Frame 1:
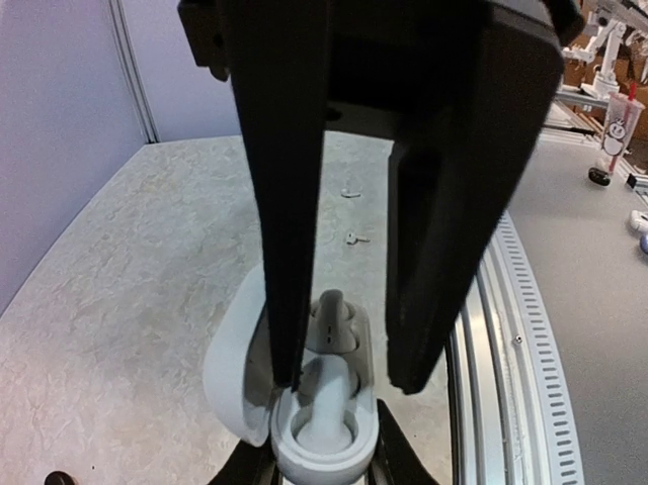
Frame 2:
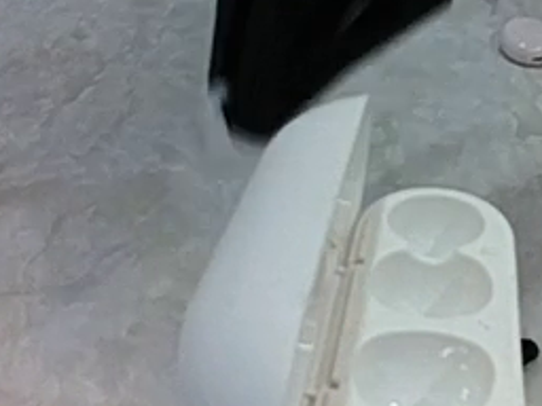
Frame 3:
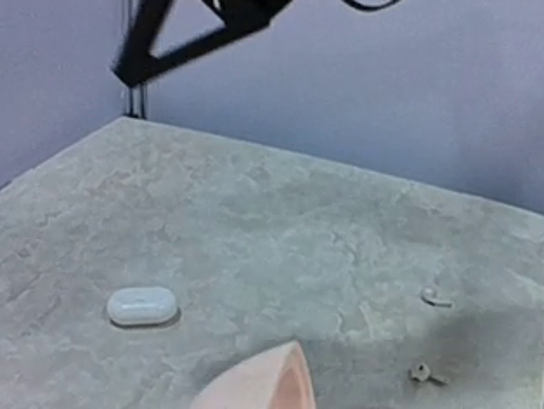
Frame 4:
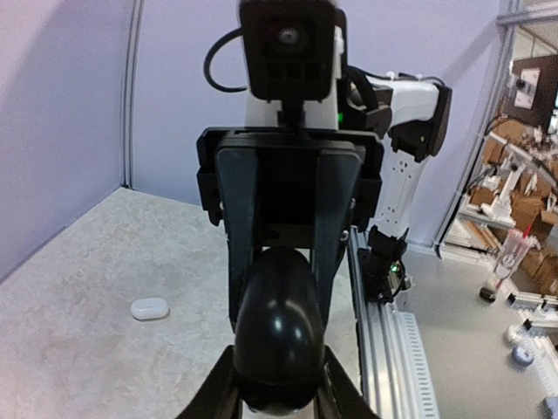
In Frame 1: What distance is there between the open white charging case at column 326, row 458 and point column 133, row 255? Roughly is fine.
~55 cm
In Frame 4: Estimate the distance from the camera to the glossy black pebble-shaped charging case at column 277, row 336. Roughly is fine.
7 cm from the camera.
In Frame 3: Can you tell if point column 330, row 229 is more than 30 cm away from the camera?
Yes
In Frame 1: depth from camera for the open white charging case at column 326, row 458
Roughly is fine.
6 cm or so.
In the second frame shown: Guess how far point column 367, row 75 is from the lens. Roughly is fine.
Around 54 cm.
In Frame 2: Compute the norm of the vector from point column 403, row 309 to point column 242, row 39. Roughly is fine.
My estimate is 13 cm.
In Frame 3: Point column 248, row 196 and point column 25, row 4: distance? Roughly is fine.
Estimated: 41 cm.
